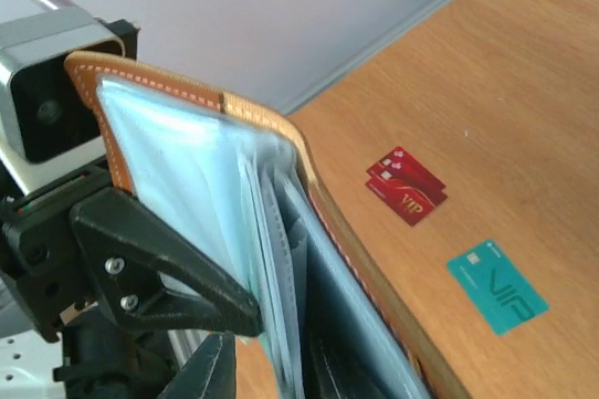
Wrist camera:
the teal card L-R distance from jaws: 8.7 inches to the right
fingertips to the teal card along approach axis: 10.6 inches
